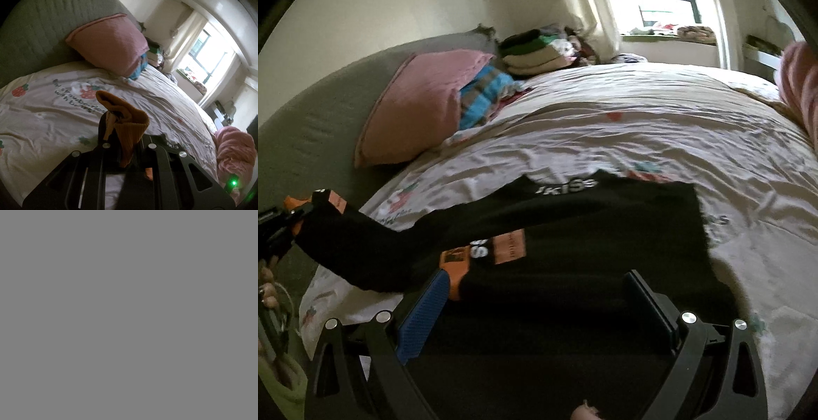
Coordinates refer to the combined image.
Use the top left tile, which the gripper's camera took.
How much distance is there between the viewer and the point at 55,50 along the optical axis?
35.3cm

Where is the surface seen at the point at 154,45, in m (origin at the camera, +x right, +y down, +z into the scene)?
(0.451, -1.002, 1.501)

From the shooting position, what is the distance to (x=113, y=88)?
0.515 m

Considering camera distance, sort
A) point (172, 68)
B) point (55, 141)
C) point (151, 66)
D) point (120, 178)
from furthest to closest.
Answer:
point (172, 68), point (151, 66), point (120, 178), point (55, 141)

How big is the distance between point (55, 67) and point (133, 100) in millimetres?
474

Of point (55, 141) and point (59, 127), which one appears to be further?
point (59, 127)

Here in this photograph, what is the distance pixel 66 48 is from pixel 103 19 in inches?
13.29

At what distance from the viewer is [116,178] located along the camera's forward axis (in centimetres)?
21.4

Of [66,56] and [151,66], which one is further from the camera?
[151,66]

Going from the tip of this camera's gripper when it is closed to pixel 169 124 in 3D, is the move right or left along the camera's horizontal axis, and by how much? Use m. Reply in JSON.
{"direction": "right", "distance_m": 0.251}

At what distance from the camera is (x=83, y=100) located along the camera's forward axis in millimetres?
365

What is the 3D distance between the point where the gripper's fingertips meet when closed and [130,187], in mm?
207

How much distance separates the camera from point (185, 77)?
8.244 ft

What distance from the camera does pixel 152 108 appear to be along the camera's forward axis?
573 mm

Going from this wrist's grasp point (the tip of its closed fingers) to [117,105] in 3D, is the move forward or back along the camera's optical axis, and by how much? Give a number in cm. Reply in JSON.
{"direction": "back", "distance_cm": 3.7}

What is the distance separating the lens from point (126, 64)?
0.546m

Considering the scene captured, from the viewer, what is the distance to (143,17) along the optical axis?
145.6 cm

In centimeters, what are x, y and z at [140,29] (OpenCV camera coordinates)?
(19.0, -123.7, 132.5)

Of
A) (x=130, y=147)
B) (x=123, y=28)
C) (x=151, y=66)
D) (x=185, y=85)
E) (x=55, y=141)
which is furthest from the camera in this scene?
(x=185, y=85)

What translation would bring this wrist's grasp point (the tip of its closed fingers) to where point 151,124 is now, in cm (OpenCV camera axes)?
(11.3, 7.3, 34.2)

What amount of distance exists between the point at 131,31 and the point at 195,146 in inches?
37.63

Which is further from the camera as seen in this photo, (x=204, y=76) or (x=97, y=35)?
(x=204, y=76)

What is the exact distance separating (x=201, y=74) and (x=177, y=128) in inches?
137.31

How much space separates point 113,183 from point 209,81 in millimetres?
3996

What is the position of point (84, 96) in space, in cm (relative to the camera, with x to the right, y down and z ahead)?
(-18.3, -2.7, 38.0)

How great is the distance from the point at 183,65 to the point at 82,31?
3333mm

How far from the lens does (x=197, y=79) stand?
2.503m
